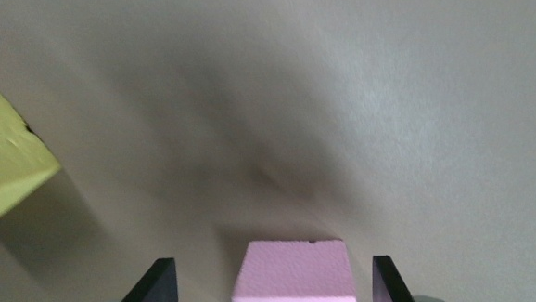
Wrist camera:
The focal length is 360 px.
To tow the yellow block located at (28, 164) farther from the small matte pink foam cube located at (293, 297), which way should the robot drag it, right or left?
Left.

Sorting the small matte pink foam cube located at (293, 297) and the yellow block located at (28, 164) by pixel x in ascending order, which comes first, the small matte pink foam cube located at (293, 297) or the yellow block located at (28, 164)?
The yellow block.

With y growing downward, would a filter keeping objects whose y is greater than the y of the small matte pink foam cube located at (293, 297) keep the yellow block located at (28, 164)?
No.

